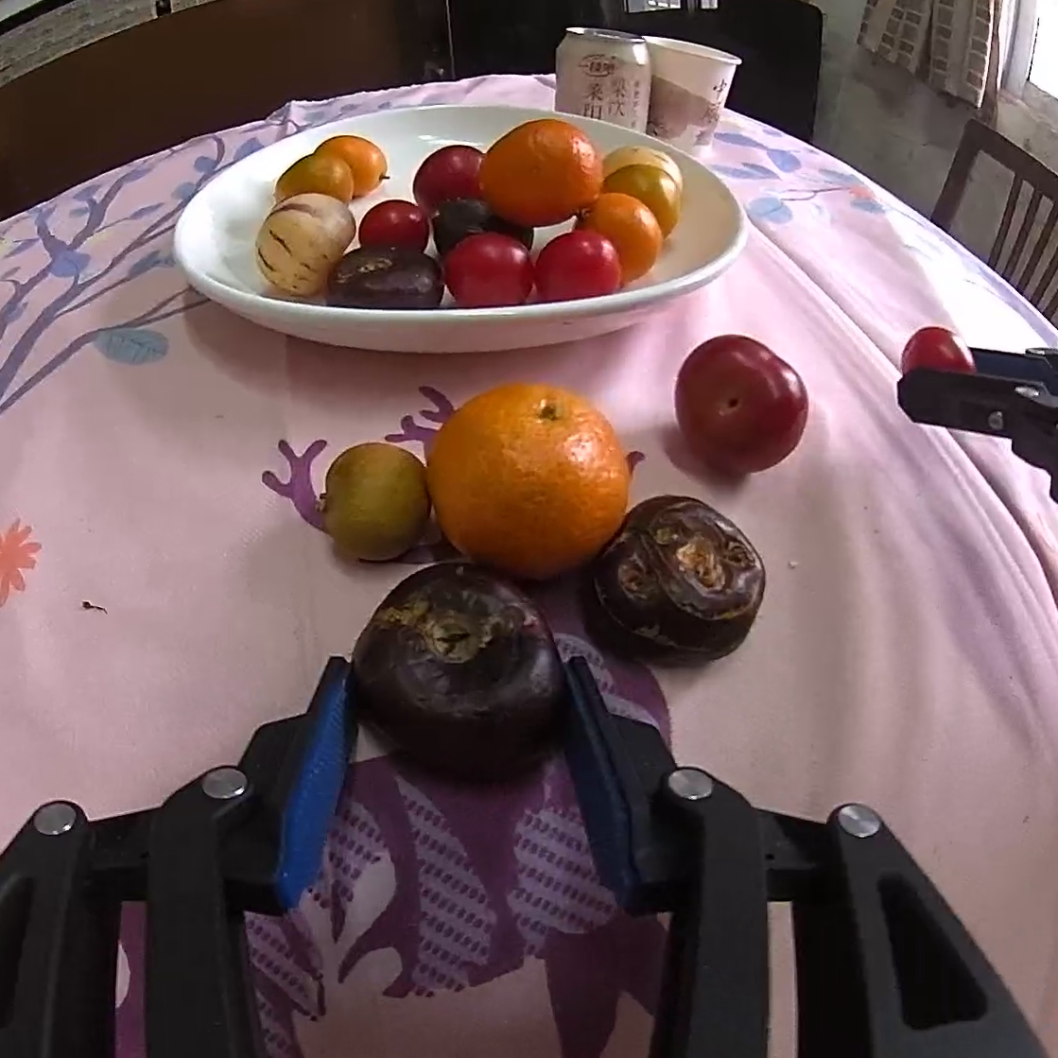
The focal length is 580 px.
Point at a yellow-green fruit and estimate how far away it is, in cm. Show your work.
Location: (376, 508)
Edge pixels: (375, 442), (375, 560)
Apparent span = 560 − 442 = 118 px
True span ≈ 2.8 cm
Depth = focal length × true span / apparent span = 580 × 2.8 / 118 = 13.8 cm
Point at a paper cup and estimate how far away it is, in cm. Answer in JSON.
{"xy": [691, 77], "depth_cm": 27.6}
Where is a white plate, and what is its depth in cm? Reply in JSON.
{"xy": [218, 221], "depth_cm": 23.0}
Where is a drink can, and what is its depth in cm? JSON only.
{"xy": [602, 68], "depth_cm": 27.0}
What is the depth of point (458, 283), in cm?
18.5
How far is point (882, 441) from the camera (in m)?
0.171
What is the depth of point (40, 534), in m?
0.157
